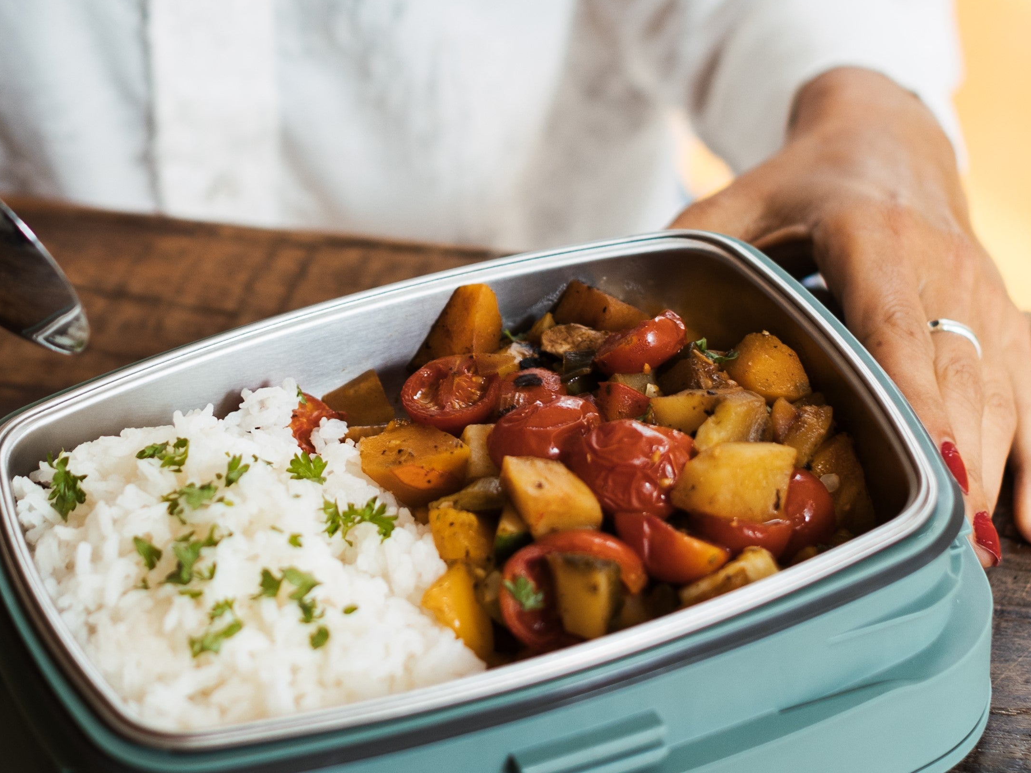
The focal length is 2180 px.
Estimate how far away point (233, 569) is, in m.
0.446
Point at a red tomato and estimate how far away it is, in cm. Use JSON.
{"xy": [546, 613], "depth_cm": 44.4}
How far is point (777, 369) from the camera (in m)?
0.496
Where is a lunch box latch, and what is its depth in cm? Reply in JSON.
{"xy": [588, 758], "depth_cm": 41.9}
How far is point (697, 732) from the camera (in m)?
0.434
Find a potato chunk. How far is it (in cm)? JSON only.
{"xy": [738, 481], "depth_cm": 45.6}
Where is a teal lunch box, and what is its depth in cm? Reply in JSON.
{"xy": [504, 737], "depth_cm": 41.4}
